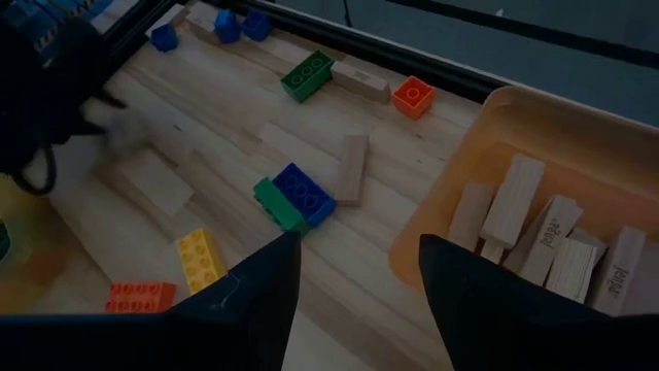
Input: Need depth of the orange tray from the camera. Answer in meters. Leave out the unit.
Output: 0.278
Input: Need the farther of the wooden block located at column 505, row 221 and the green brick located at column 310, row 75 from the camera.
Output: green brick
Input: How long is the green brick located at column 310, row 75 physically in meters? Leave out the unit.
Output: 0.068
Input: I want to know how far the yellow brick located at column 204, row 268 is from the camera. Answer in meters. Leave out the unit.
Output: 0.328
